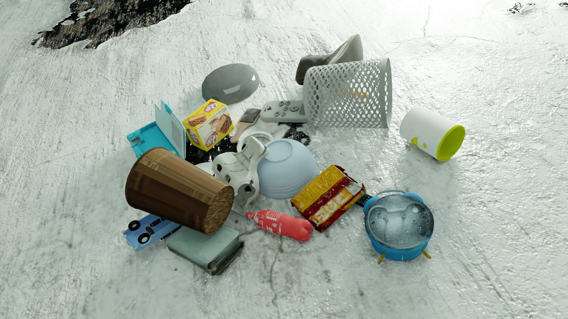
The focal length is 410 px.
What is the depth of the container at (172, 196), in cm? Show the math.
Edges: (131, 168), (227, 217)
Actual size across the line of sight ≈ 20.8 cm
Size in pixels = √((227 - 131)² + (217 - 168)²) = 108 px
Depth = focal length · actual size / size in pixels = 410 · 20.8 / 108 = 79.0 cm
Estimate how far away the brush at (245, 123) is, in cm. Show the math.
Edges: (257, 108), (230, 142)
Actual size across the line of sight ≈ 11.3 cm
Size in pixels = √((257 - 230)² + (142 - 108)²) = 43 px
Depth = focal length · actual size / size in pixels = 410 · 11.3 / 43 = 107.7 cm
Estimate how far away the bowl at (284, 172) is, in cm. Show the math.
Edges: (257, 168), (318, 168)
Actual size across the line of sight ≈ 13.4 cm
Size in pixels = 318 - 257 = 61 px
Depth = focal length · actual size / size in pixels = 410 · 13.4 / 61 = 90.1 cm
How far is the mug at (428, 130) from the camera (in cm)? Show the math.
Edges: (403, 119), (459, 147)
Actual size across the line of sight ≈ 13.4 cm
Size in pixels = √((459 - 403)² + (147 - 119)²) = 63 px
Depth = focal length · actual size / size in pixels = 410 · 13.4 / 63 = 87.2 cm
